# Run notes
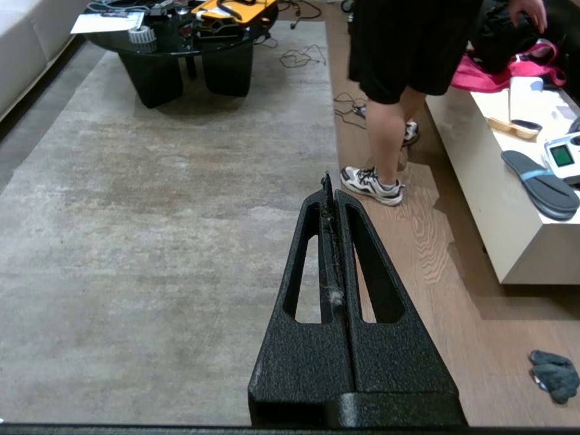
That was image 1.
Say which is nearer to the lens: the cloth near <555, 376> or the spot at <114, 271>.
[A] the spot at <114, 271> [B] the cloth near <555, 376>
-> B
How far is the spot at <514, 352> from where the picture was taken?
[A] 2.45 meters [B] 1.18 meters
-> B
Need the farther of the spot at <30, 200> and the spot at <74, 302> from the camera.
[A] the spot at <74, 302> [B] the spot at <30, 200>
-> B
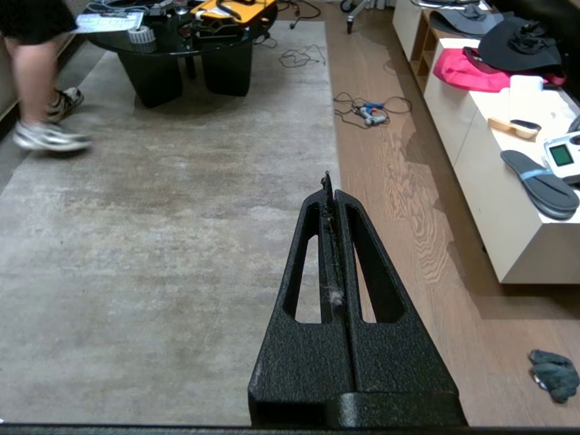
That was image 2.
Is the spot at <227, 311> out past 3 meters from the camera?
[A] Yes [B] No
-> B
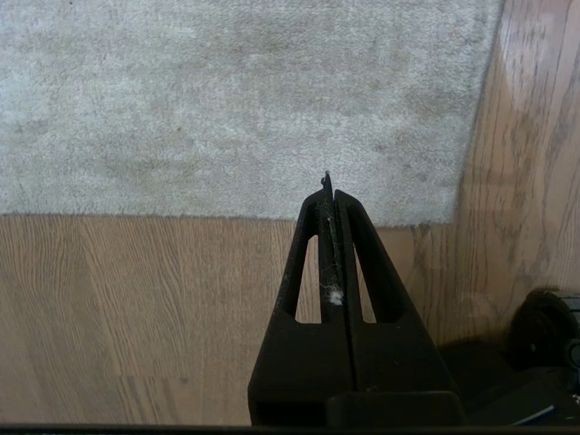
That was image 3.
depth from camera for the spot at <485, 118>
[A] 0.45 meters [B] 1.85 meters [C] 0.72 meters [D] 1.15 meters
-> A
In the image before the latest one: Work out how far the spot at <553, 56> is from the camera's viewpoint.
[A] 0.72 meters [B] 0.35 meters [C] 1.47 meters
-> C
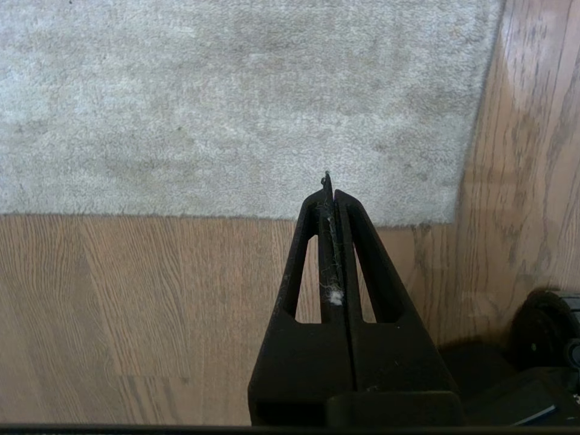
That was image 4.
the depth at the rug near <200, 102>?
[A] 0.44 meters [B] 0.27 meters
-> A
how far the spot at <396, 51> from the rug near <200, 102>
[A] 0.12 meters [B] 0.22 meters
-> B
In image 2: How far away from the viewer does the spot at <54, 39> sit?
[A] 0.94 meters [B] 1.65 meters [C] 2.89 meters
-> B
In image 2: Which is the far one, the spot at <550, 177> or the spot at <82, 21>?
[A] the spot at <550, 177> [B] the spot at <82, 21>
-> B
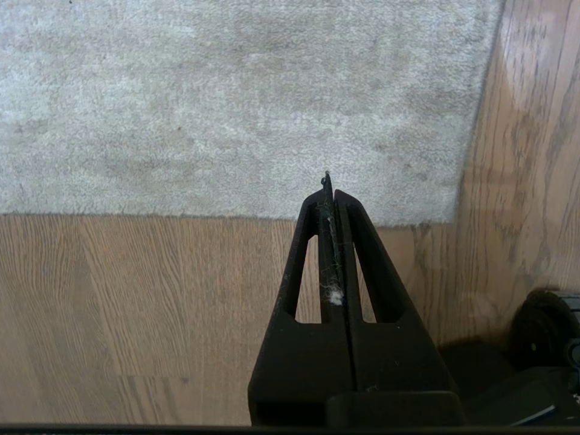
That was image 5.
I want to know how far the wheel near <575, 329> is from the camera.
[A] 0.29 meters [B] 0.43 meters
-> B
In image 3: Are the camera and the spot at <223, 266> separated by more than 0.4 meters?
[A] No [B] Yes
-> B
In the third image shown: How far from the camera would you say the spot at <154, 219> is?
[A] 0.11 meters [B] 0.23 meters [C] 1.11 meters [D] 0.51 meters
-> D
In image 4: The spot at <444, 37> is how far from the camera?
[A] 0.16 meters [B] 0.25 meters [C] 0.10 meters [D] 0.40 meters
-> D
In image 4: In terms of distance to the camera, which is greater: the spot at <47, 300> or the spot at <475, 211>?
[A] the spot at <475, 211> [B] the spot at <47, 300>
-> B
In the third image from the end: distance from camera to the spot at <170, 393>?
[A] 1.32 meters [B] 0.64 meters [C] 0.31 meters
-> B
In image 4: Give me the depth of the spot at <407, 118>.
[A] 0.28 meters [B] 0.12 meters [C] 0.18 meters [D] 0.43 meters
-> D
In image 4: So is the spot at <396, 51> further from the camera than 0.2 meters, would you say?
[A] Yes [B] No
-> A
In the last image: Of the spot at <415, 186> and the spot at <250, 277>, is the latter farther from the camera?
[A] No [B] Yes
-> B
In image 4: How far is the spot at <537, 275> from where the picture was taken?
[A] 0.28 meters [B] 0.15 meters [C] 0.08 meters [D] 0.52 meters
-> D
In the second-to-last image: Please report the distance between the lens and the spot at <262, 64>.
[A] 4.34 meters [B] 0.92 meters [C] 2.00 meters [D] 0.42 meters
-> D
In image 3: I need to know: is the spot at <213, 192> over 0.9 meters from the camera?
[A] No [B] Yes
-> A
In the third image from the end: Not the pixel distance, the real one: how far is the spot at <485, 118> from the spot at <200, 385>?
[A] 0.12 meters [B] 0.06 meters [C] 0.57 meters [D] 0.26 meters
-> C
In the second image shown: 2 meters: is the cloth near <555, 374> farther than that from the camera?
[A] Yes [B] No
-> B
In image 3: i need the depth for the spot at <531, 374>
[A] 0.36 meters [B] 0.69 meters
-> A
